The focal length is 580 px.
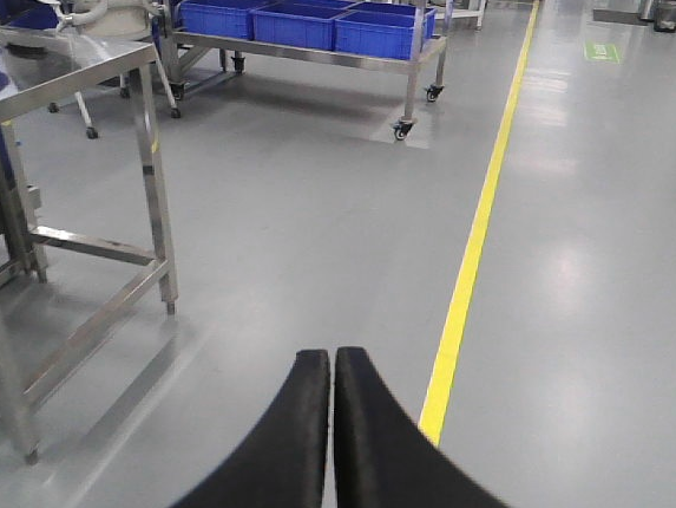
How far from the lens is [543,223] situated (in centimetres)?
230.2

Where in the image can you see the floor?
(128, 139)

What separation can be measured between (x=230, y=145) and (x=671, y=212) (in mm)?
1987

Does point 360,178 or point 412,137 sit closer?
point 360,178

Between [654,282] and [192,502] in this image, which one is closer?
[192,502]

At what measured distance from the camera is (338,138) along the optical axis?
3007 millimetres

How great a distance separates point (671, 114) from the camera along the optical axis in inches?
140.61

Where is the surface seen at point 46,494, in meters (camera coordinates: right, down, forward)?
(-0.596, 0.492, 1.206)

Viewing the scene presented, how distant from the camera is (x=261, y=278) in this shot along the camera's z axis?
190.3cm

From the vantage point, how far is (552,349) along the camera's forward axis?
1667 mm

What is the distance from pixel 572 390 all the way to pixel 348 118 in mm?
2140

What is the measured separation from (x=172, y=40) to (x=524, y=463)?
2909 millimetres

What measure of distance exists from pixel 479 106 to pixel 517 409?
248.9 cm

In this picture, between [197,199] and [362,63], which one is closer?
[197,199]

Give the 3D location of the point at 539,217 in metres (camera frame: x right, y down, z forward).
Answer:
(0.805, -0.144, 2.349)

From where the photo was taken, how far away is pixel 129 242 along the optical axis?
205.4 centimetres

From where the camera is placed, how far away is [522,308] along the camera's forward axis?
5.979 feet

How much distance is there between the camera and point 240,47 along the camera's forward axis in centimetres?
315.0
